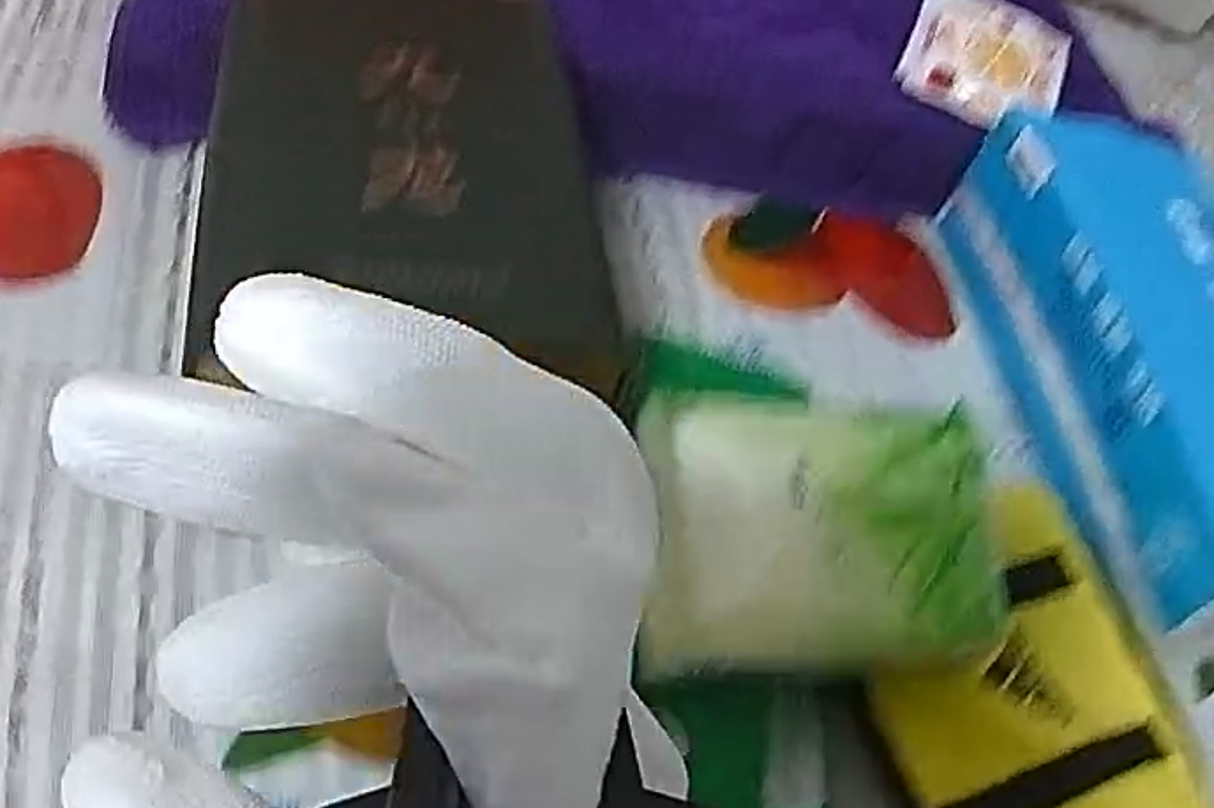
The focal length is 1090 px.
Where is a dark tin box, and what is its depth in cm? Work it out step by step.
Position in the image: (396, 166)
Opposite edges: (203, 167), (593, 186)
Size in the image = √((593 - 203)² + (186 - 167)²) = 390 px
True size ≈ 7.5 cm
Depth = focal length · true size / size in the image = 1090 · 7.5 / 390 = 21.0 cm
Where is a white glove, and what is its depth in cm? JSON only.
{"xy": [422, 448], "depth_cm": 11.0}
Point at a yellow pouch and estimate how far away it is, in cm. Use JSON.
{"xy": [1040, 766], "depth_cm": 19.4}
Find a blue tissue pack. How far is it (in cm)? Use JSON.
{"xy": [1163, 343], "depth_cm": 23.5}
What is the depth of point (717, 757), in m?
0.20
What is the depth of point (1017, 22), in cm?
37.2
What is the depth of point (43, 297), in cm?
24.2
